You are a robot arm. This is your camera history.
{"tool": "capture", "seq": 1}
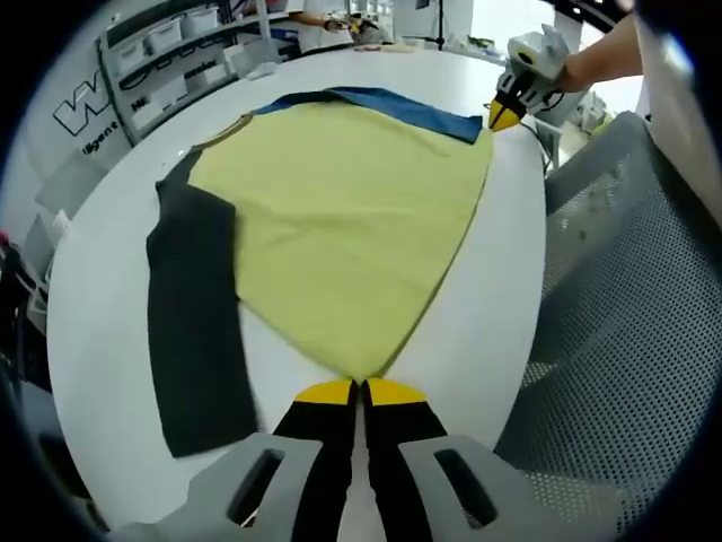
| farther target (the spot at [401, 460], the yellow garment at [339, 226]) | the yellow garment at [339, 226] |
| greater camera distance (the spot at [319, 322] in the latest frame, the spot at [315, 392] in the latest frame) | the spot at [319, 322] in the latest frame |
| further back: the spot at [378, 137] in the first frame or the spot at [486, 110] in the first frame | the spot at [486, 110] in the first frame |
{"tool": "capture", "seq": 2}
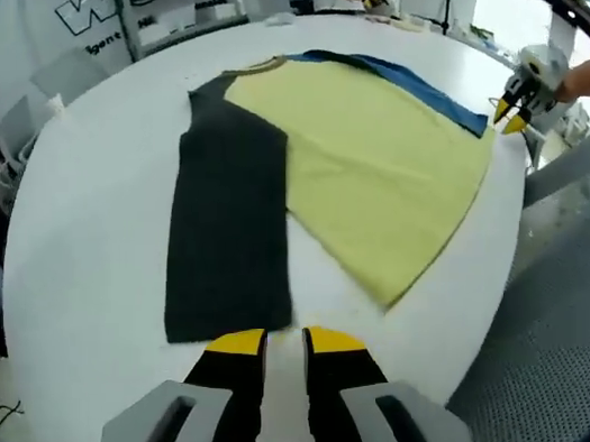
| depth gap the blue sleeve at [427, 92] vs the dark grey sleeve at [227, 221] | 137 mm |
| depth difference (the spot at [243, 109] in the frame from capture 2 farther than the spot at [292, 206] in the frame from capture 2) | 76 mm |
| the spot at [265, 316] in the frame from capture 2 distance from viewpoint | 146 mm |
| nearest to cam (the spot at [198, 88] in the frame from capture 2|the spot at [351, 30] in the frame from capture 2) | the spot at [198, 88] in the frame from capture 2 |
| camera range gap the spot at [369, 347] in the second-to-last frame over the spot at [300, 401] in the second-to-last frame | 51 mm |
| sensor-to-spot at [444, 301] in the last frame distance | 147 mm |
